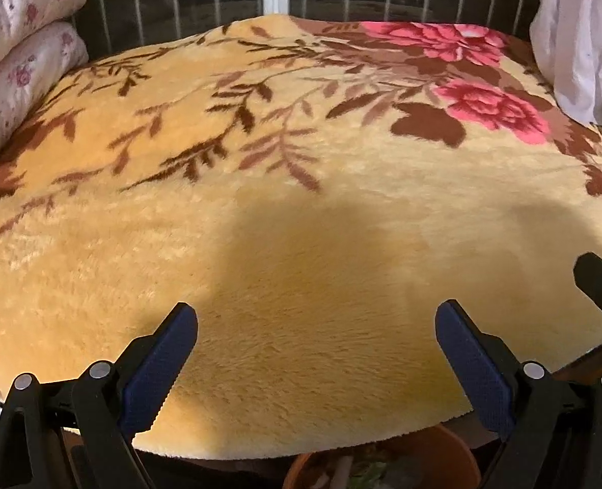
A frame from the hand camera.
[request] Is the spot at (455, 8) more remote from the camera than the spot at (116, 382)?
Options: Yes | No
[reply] Yes
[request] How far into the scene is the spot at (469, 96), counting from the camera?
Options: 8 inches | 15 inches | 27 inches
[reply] 15 inches
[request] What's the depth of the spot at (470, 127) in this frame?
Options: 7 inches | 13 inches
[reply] 13 inches
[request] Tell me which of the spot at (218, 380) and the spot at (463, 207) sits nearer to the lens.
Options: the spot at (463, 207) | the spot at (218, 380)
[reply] the spot at (218, 380)
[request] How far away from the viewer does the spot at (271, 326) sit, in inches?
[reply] 6 inches.
